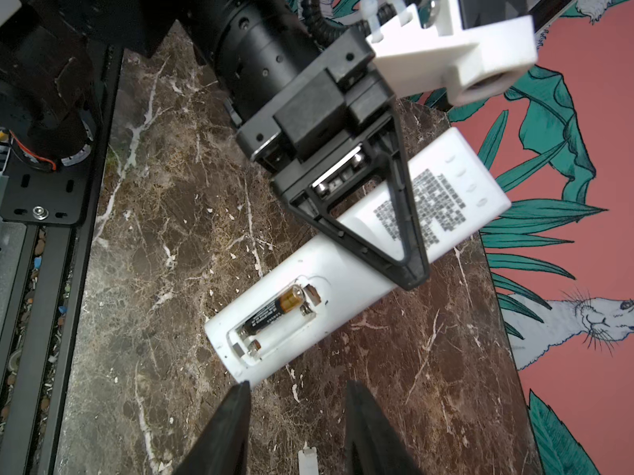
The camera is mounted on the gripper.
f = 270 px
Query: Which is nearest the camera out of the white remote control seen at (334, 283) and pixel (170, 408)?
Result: the white remote control seen at (334, 283)
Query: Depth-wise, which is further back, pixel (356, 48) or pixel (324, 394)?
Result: pixel (324, 394)
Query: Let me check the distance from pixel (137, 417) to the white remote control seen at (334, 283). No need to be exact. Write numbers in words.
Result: twenty-eight centimetres
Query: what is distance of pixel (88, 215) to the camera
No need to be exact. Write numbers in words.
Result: thirty centimetres
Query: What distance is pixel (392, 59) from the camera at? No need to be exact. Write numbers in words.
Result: fourteen centimetres
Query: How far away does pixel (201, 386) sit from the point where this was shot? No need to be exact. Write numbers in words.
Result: thirty centimetres
